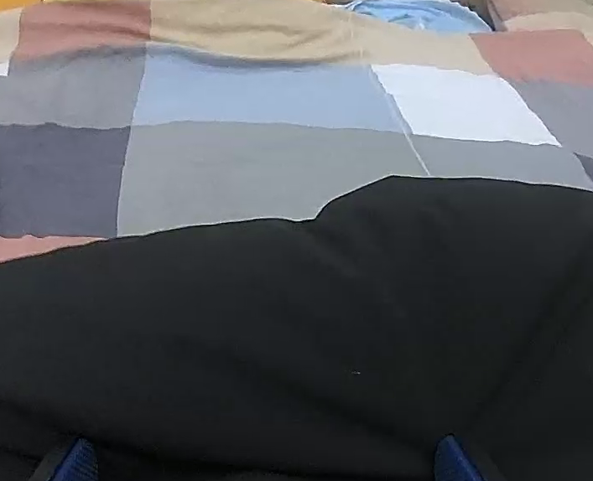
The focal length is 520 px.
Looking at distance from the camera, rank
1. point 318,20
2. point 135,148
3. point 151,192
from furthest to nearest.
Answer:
point 318,20
point 135,148
point 151,192

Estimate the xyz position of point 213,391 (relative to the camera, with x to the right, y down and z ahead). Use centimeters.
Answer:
(-1.9, 3.4, 11.1)

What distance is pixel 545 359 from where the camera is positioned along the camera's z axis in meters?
0.120

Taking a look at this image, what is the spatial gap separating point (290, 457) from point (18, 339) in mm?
72

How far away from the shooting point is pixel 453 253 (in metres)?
0.128

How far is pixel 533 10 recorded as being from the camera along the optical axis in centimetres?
72.5

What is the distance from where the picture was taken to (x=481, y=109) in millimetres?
541

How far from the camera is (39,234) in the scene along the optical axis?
341mm

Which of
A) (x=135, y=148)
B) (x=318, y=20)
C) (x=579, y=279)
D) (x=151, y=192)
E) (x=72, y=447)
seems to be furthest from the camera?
(x=318, y=20)

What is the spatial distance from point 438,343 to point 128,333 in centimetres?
7.4

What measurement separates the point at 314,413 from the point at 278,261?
0.037 metres

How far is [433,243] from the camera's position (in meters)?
0.129

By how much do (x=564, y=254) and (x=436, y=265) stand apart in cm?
3.7

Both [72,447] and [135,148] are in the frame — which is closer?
[72,447]

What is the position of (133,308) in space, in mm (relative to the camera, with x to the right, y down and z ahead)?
(-39, 16, 118)

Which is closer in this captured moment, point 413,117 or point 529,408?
point 529,408

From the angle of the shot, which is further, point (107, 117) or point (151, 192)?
point (107, 117)

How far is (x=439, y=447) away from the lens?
0.361 ft

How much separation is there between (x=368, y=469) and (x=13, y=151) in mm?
429

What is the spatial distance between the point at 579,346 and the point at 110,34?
23.66 inches

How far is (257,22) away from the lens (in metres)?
0.586

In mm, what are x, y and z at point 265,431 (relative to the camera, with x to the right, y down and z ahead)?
(-7, 43, 110)

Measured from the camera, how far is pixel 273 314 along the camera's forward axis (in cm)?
11.9
